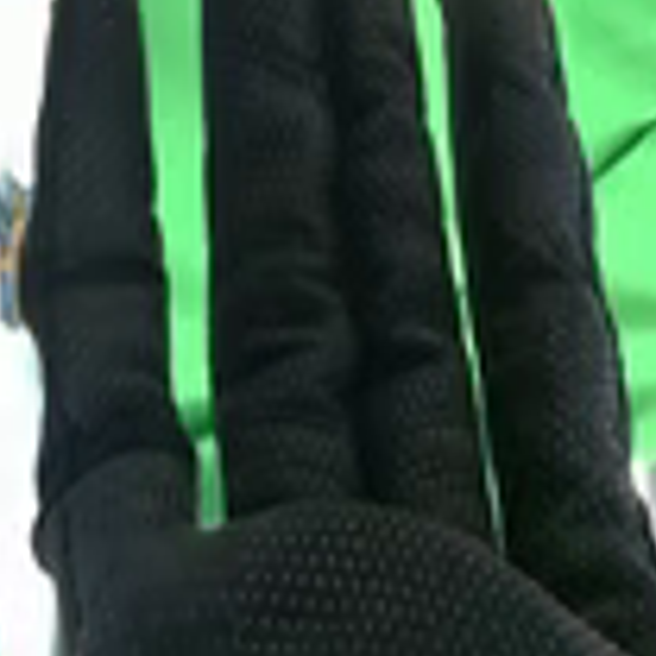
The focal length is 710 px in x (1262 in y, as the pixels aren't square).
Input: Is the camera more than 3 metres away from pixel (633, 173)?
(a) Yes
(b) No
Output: b
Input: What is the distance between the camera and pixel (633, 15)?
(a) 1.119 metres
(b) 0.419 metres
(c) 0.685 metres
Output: a
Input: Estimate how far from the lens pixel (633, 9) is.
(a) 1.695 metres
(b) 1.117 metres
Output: b
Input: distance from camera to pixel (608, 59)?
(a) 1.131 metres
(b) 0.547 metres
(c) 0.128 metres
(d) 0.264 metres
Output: a
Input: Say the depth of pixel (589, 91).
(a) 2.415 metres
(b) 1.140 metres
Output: b
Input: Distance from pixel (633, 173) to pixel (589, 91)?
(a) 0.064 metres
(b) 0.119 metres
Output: b
